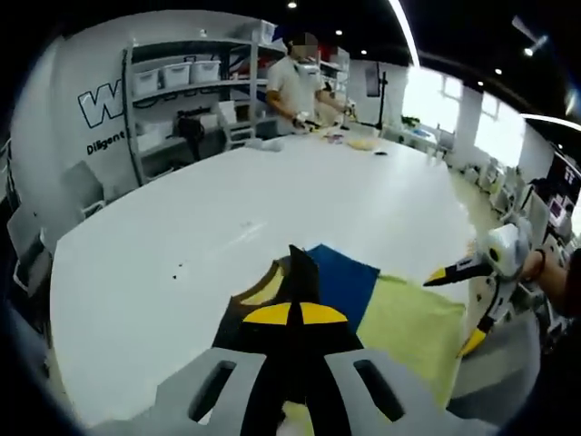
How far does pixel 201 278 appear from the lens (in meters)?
0.34

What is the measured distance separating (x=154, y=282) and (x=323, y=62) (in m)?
4.01

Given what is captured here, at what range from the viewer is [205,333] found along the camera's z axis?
25.2cm

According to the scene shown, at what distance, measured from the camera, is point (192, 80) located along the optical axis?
54.96 inches

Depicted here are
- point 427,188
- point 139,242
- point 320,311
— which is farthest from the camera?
point 427,188

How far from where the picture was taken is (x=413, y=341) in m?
0.24

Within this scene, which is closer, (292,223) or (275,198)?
(292,223)

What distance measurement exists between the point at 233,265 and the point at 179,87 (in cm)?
187.6

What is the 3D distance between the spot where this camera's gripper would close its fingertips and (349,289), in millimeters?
256

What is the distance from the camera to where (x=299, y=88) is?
1.23 metres

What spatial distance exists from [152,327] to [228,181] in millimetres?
568

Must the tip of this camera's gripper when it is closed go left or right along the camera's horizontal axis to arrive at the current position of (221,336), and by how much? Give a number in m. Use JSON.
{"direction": "left", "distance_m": 0.114}

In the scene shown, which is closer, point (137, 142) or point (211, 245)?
point (211, 245)

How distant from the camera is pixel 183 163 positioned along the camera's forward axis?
2172mm

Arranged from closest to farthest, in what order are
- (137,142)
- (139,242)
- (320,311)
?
(320,311)
(139,242)
(137,142)

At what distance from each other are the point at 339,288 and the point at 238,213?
1.106ft

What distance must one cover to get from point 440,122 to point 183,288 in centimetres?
603.5

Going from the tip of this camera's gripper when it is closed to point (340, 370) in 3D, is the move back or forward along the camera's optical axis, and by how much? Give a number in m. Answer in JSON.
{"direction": "back", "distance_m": 0.079}

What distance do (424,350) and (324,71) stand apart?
183.65 inches

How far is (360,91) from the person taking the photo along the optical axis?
13.578ft

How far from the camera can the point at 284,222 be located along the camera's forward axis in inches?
19.87

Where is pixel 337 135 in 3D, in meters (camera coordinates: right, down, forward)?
(0.340, -0.653, 1.415)

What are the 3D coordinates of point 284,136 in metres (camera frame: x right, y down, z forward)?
(-0.073, -0.586, 1.309)

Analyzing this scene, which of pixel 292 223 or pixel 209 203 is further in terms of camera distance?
pixel 209 203

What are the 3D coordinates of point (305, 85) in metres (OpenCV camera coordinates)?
(0.085, -1.031, 1.251)

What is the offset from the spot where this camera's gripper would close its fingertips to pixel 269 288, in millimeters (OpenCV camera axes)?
(-45, 80, 214)

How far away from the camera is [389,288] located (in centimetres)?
34.1
